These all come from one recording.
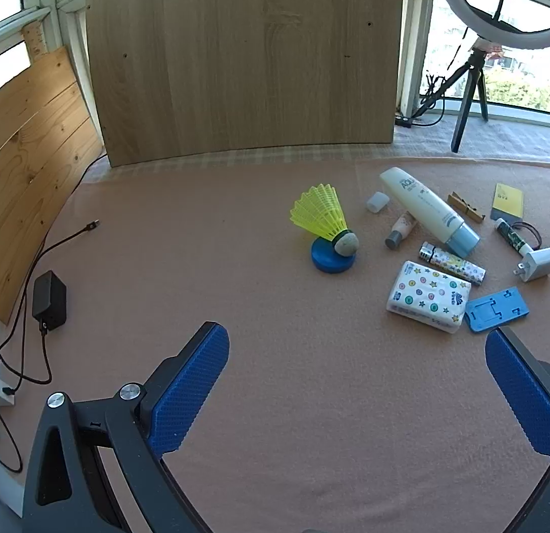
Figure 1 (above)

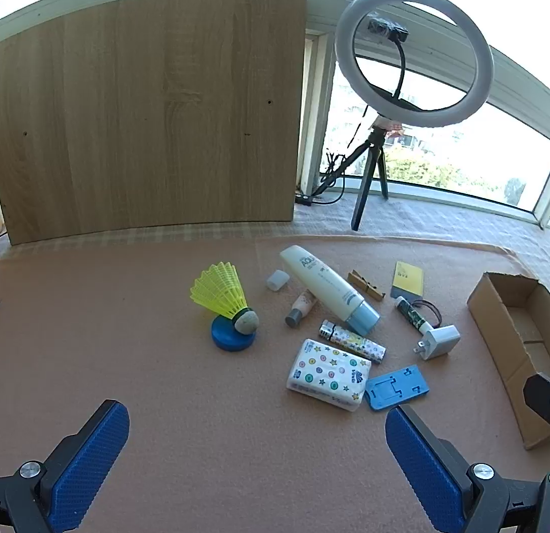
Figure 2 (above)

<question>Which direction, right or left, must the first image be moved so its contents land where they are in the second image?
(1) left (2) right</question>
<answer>(1)</answer>
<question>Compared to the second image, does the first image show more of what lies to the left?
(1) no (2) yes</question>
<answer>(2)</answer>
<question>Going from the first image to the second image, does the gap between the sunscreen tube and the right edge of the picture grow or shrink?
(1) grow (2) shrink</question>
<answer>(1)</answer>
